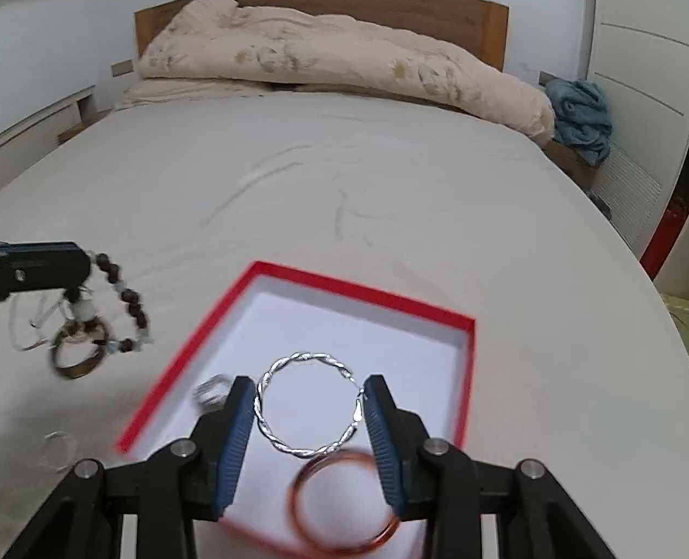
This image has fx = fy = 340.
Prompt: does point (43,307) sit closer to the lens than point (139,380) does
A: Yes
B: No
Response: B: No

Prompt: Give me the range from the camera to point (58,429).
A: 14.5 in
B: 29.8 in
C: 7.1 in
D: 61.0 in
Response: C: 7.1 in

Prompt: Need the closer of point (306,376) and point (338,142) to the camera.
A: point (338,142)
B: point (306,376)
Response: B: point (306,376)

Prompt: camera to point (254,48) distance pls
A: 54.2 in
B: 37.3 in
Response: B: 37.3 in

Prompt: Can you tell how far point (256,87) is from the camera?
A: 27.5 in
B: 61.3 in
C: 41.1 in
D: 91.4 in
Response: C: 41.1 in

Prompt: Find the real distance, not the image one, between point (306,376) and point (43,307).
A: 12.9 in
B: 24.9 in
C: 48.1 in
D: 93.0 in
Response: A: 12.9 in

